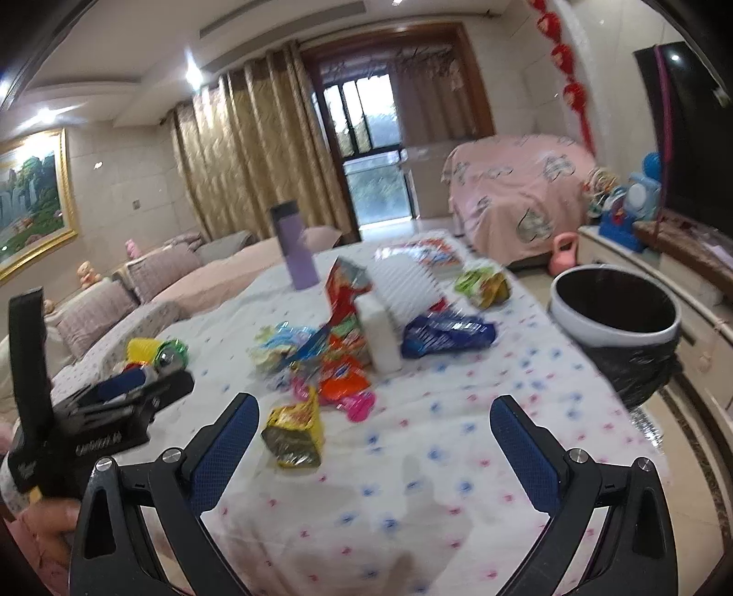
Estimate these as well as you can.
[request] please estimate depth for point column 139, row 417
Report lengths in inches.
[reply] about 4.0 in
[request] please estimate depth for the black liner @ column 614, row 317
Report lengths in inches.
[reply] about 13.2 in
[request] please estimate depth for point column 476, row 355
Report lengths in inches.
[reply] about 11.6 in
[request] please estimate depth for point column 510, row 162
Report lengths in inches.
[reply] about 58.0 in
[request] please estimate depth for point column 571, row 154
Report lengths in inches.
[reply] about 44.0 in
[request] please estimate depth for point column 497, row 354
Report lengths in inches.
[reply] about 11.3 in
